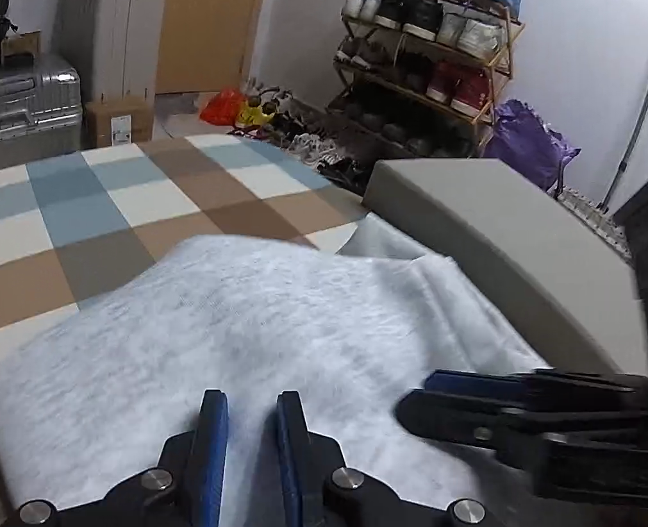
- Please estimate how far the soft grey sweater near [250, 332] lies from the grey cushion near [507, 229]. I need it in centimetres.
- ~30.5 centimetres
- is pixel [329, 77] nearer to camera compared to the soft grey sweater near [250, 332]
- No
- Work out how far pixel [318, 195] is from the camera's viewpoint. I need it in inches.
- ~16.0 inches
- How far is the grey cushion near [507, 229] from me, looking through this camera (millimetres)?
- ~353 millimetres
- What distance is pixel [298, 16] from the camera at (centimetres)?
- ~188.1 centimetres
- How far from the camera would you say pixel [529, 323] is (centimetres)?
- ~29.8 centimetres
